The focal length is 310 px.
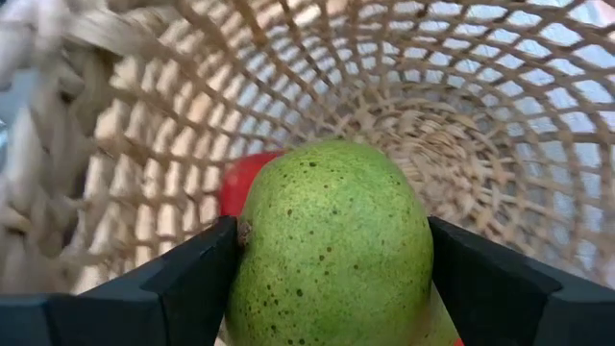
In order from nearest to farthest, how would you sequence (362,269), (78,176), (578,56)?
(362,269)
(78,176)
(578,56)

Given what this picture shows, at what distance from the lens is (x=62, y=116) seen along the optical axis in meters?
0.093

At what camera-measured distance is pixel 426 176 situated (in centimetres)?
25.6

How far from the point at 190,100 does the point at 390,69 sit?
189 mm

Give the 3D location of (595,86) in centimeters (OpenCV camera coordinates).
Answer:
(19.3, -5.9, 20.5)

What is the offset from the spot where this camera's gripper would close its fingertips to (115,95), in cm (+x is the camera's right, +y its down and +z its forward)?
(-7.9, -4.7, 0.2)

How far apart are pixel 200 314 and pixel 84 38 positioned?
0.081 meters

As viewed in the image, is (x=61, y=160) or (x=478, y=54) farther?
(x=478, y=54)

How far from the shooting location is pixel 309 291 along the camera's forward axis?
0.255ft

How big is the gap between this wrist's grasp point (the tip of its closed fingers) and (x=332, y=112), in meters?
0.202

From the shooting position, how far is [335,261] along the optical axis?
7.9 centimetres

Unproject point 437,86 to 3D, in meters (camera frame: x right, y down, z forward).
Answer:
(0.121, -0.080, 0.282)

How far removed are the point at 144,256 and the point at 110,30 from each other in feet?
0.434

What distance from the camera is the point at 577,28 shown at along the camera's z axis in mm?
189

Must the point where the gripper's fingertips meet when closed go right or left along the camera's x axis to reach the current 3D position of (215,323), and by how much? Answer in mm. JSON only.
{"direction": "left", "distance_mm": 35}

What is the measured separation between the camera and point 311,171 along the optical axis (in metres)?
0.090

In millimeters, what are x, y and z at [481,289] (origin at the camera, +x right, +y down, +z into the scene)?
(44, 28, 76)

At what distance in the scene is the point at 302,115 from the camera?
29.6cm

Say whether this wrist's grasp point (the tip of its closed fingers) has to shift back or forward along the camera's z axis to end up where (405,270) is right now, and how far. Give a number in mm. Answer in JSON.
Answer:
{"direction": "back", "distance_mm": 26}

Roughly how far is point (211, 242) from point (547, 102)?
271 mm

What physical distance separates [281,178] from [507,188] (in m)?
0.224

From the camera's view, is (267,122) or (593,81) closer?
(593,81)

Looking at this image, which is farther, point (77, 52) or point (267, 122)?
point (267, 122)

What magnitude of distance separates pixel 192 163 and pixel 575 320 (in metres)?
0.213

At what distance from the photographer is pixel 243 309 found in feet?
0.272

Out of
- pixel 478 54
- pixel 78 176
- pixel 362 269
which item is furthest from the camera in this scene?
pixel 478 54

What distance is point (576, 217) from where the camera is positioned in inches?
8.66
